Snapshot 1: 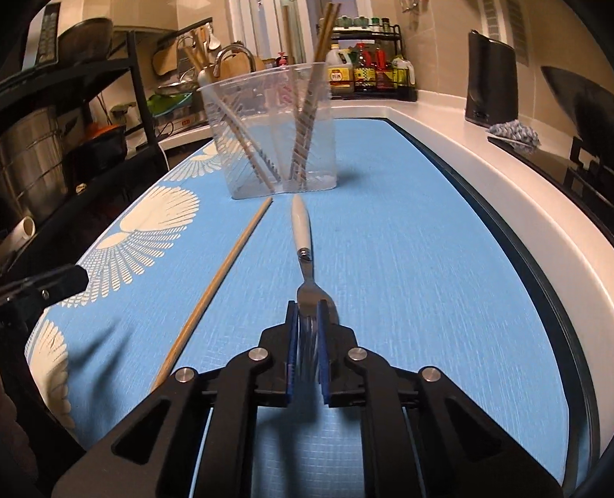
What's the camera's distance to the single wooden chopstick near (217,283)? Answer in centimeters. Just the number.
17.7
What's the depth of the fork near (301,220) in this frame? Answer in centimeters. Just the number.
22.3
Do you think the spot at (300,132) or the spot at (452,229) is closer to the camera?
spot at (452,229)
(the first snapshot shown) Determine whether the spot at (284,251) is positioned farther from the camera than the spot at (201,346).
yes
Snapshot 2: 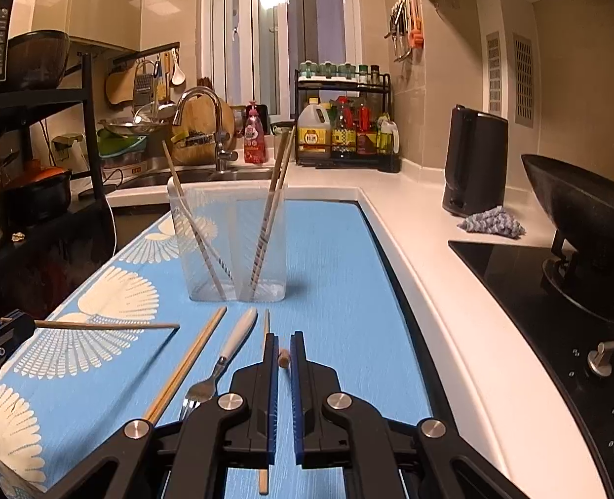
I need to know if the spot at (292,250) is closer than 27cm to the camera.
no
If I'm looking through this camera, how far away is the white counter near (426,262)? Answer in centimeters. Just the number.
41.1
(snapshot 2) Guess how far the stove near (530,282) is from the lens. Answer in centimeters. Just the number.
34.9
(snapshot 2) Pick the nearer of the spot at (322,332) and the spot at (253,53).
spot at (322,332)
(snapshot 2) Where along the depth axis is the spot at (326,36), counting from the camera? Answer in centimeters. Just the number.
121.2
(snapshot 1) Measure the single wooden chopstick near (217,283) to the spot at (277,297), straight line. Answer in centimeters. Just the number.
5.2
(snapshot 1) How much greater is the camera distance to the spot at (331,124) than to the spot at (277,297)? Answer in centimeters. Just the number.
8.2
